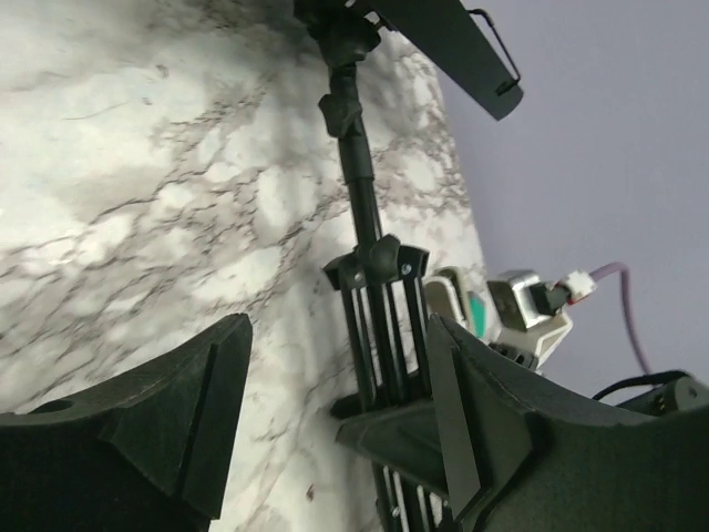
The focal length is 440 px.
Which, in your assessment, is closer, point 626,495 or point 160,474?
point 626,495

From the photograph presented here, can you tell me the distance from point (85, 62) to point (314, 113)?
0.18 metres

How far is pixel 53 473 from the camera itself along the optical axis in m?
0.05

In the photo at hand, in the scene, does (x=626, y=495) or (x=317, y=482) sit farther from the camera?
(x=317, y=482)

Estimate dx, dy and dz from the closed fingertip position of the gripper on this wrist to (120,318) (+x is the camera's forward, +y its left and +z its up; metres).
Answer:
(0.055, 0.106, -0.003)

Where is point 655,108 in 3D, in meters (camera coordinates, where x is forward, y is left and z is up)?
(0.522, -0.361, 0.198)

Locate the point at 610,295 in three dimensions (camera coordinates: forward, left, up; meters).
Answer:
(0.599, -0.351, -0.033)

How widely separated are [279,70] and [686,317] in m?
0.58

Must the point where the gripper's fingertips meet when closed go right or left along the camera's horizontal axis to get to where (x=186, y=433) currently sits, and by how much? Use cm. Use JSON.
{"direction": "left", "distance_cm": 3.0}

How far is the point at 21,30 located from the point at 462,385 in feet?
0.77

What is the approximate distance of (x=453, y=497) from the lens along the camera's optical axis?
11.0 cm

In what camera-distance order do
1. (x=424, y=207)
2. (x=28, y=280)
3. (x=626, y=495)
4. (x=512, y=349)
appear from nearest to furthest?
(x=626, y=495), (x=28, y=280), (x=512, y=349), (x=424, y=207)

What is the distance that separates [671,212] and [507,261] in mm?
213

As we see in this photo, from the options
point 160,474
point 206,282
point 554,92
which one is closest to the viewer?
point 160,474

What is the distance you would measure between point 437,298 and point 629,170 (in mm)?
320

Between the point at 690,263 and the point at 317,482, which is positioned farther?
the point at 690,263

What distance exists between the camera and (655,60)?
1.675ft

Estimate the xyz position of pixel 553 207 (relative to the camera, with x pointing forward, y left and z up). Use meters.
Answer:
(0.609, -0.275, 0.090)

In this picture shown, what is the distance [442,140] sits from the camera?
0.59 m

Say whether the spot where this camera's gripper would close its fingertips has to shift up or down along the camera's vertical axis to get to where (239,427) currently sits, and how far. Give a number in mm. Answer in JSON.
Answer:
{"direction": "down", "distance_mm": 71}

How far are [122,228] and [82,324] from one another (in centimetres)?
5.0

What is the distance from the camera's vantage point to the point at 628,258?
576 millimetres

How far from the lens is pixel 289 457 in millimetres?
276

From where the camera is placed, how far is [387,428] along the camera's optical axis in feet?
0.85

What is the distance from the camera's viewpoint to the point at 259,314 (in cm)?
27.5

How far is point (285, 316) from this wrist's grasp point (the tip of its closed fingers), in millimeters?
151

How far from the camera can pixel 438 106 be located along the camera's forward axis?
1.959 ft
